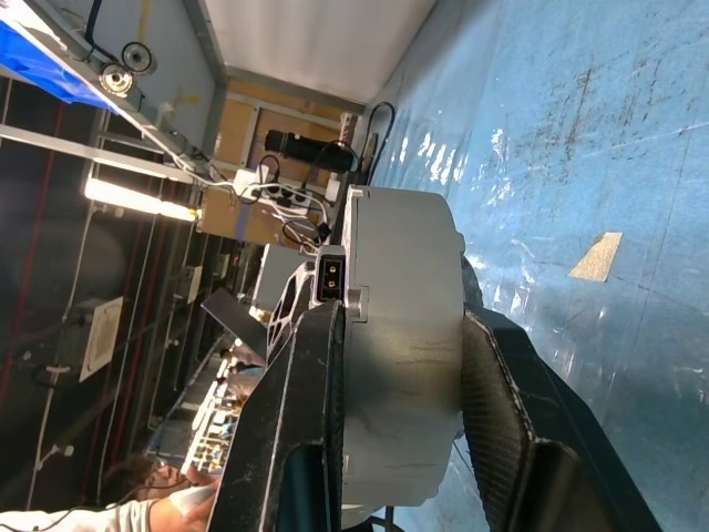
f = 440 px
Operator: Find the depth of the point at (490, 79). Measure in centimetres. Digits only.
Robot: 41.5
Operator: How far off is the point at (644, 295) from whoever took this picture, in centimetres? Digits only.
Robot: 17.8
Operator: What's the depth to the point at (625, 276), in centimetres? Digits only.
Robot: 19.0
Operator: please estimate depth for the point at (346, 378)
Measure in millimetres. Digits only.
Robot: 89
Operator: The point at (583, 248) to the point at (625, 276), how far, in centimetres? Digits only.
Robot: 3.5
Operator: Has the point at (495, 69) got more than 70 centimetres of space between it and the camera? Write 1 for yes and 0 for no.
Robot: 0
